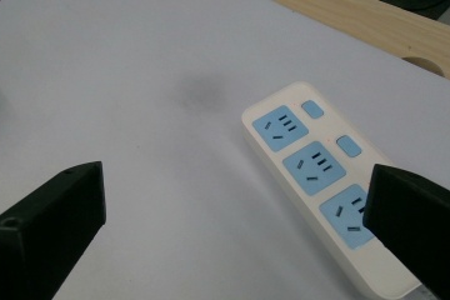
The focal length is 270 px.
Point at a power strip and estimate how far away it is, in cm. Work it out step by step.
Pixel: (318, 169)
Edge pixels: (305, 218), (385, 157)
Size in the image = √((385 - 305)² + (218 - 157)²) = 101 px
True size ≈ 7.3 cm
Depth = focal length · true size / size in the image = 270 · 7.3 / 101 = 19.5 cm
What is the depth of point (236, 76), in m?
0.289
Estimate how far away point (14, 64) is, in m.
0.364
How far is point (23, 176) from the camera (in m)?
0.276
